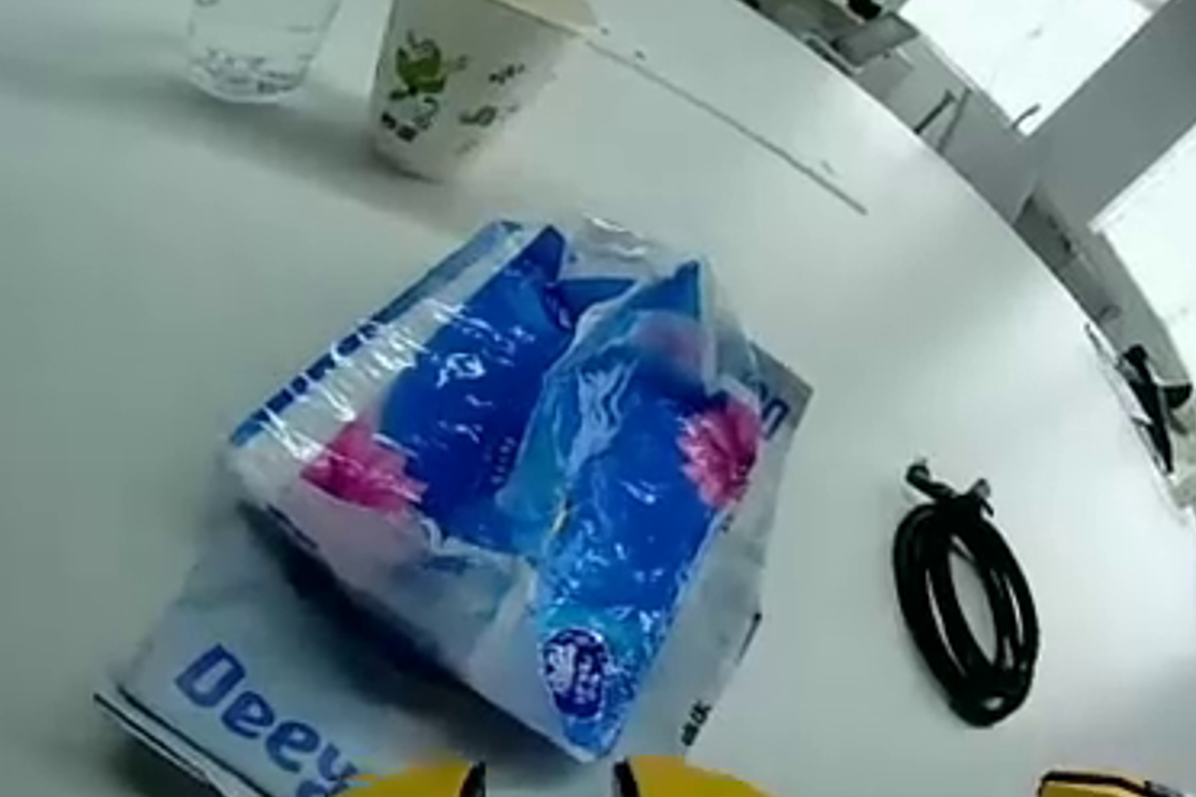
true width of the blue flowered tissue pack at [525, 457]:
13 cm
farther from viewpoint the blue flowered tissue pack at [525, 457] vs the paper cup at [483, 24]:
the paper cup
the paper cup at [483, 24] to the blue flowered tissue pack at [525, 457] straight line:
14 cm
